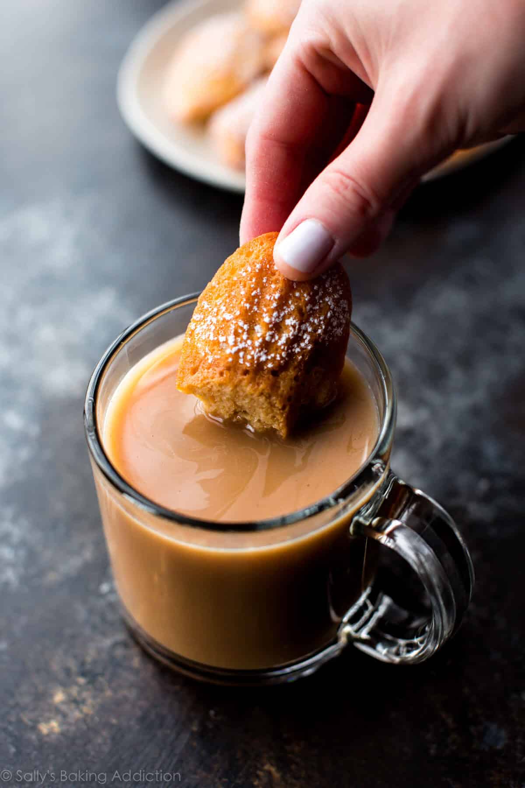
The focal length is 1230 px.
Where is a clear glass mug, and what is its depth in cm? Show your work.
Location: (279, 562)
Edge pixels: (97, 489), (462, 615)
Size in the image = sqrt((462 - 97)^2 + (615 - 489)^2) = 386 px
Actual size: about 10.6 cm
Depth = focal length * actual size / size in the image = 1230 * 10.6 / 386 = 33.8 cm
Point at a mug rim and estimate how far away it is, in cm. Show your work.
Location: (230, 525)
Edge pixels: (86, 424), (388, 452)
Size in the image = sqrt((388 - 86)^2 + (452 - 424)^2) = 303 px
Actual size: about 8.0 cm
Depth = focal length * actual size / size in the image = 1230 * 8.0 / 303 = 32.5 cm
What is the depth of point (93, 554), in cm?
40.5
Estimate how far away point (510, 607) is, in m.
0.389
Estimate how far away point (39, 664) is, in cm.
37.8
